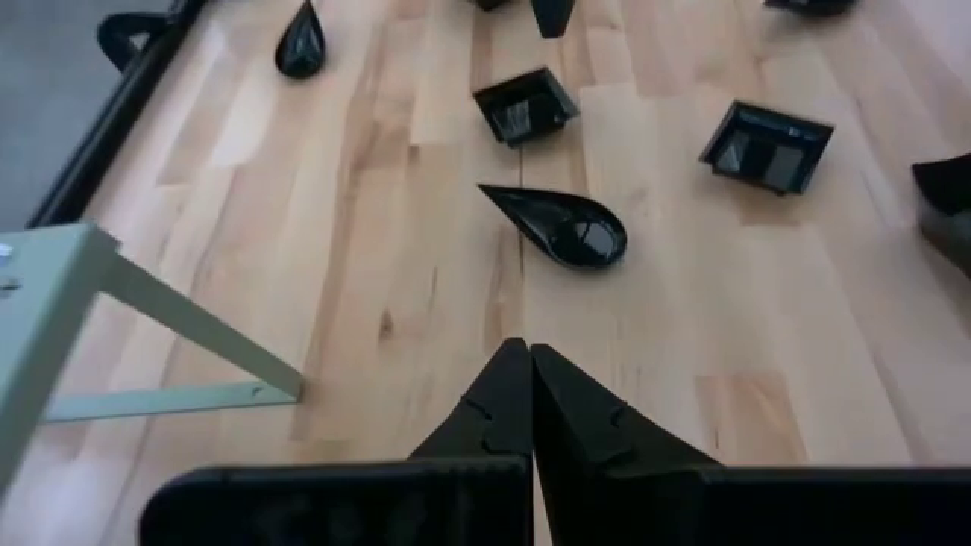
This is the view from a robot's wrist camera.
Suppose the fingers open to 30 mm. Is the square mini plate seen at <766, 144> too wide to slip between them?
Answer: Yes
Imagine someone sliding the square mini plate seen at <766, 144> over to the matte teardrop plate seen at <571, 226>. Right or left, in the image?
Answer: left
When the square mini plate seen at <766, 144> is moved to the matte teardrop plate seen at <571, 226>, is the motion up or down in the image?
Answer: down
